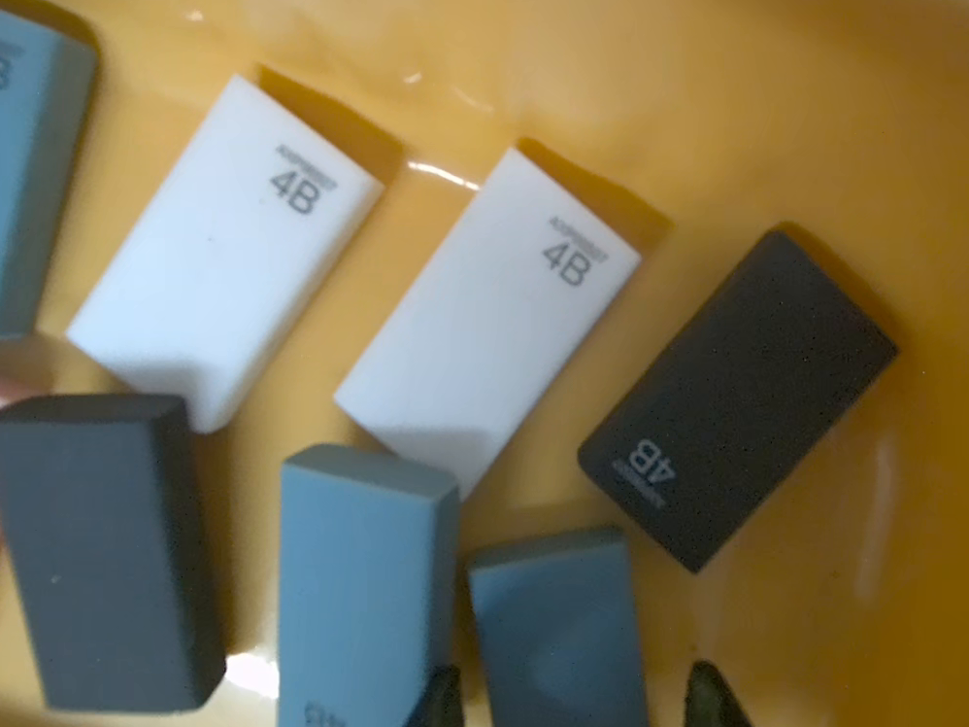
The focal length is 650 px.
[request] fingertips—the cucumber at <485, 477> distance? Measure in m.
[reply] I don't see any cucumber in this image.
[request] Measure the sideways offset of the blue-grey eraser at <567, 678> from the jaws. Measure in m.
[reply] Left by 0.002 m.
